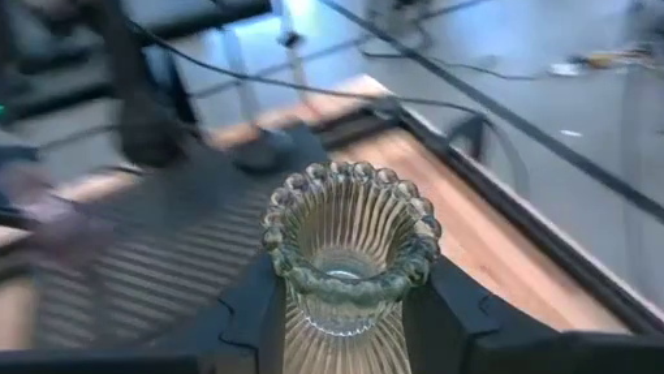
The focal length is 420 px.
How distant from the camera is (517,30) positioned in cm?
268.9

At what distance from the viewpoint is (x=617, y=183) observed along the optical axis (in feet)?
5.507

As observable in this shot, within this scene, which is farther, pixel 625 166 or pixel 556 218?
pixel 625 166

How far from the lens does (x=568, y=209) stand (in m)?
1.610

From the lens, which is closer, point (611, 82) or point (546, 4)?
point (611, 82)

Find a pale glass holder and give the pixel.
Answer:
(350, 259)

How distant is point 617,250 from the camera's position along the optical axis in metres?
1.457

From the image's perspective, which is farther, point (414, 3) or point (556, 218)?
point (414, 3)

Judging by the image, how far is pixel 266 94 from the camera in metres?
2.530

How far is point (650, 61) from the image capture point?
2.243 meters

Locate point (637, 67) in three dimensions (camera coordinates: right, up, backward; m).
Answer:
(1.516, 0.598, -2.225)

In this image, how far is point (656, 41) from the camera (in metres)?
2.360

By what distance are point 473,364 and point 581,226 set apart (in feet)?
5.632

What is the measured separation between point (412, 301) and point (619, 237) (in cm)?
170.7

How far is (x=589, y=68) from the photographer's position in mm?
2277

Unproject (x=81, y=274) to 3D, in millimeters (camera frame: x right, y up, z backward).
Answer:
(-232, -81, -368)

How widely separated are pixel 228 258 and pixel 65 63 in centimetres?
85.3

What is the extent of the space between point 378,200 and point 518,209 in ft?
1.556
